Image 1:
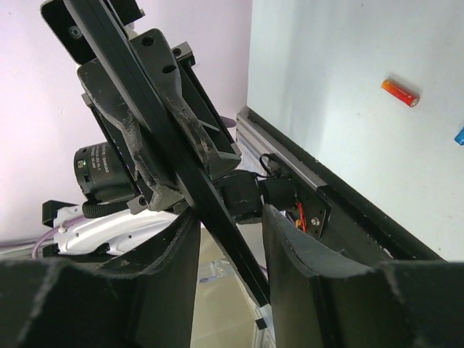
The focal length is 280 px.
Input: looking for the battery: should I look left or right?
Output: right
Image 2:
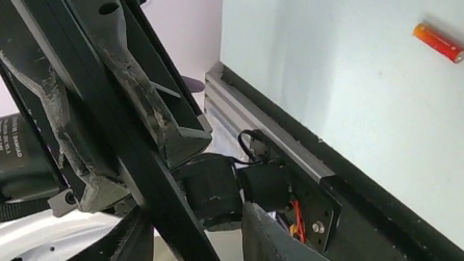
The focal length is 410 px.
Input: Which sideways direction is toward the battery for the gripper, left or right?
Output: right
